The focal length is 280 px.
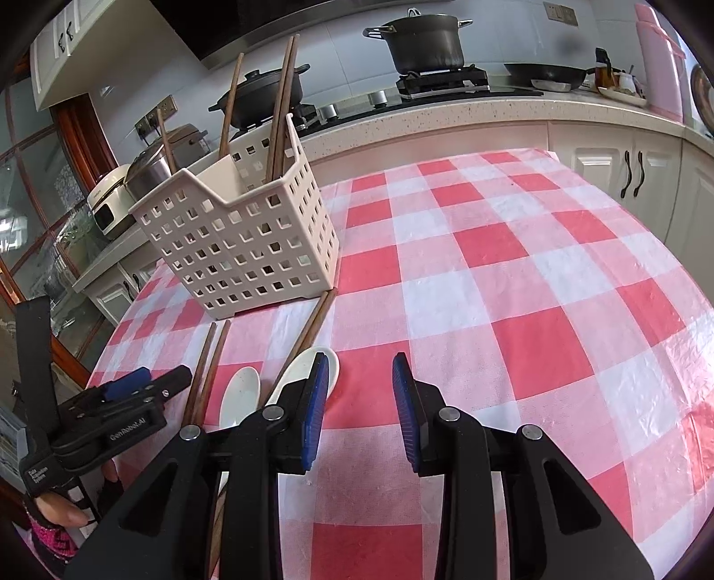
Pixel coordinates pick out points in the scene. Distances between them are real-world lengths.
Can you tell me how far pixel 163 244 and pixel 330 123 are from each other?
1.308ft

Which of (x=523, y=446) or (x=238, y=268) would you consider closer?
(x=523, y=446)

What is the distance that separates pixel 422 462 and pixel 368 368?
0.11 m

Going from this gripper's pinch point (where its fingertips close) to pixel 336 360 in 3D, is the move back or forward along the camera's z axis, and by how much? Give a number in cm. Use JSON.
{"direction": "forward", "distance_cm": 4.5}

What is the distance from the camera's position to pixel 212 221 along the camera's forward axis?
186 millimetres

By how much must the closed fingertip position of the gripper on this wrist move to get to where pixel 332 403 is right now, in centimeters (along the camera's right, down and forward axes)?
(-1.8, 3.1, 3.4)

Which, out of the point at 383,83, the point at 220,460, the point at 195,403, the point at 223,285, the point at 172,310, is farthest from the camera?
the point at 383,83

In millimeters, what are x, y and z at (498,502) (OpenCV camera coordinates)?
(64, 95, 87)

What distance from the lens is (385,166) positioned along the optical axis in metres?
0.44

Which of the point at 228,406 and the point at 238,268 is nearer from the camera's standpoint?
the point at 228,406

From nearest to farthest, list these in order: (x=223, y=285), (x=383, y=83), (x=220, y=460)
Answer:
(x=220, y=460)
(x=223, y=285)
(x=383, y=83)

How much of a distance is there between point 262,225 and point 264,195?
0.03 meters

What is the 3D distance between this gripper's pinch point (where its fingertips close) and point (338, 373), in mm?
54

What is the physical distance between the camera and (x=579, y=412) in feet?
0.34

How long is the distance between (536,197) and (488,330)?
0.21m

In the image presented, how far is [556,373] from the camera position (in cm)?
12.6

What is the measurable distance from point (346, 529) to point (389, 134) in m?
0.48

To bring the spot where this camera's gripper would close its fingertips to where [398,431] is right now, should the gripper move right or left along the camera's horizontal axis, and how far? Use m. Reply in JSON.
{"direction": "right", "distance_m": 0.021}

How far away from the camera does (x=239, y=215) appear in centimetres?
18.3

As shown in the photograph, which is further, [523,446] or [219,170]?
[219,170]

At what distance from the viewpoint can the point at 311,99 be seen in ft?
2.67

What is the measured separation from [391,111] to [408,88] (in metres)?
0.18

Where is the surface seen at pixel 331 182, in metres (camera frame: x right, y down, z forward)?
(-0.049, -0.202, 0.467)

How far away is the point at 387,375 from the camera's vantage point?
0.17m

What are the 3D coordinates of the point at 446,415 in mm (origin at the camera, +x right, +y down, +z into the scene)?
(28, 38, 78)

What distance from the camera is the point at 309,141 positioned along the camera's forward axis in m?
0.40

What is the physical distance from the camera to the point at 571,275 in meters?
0.17
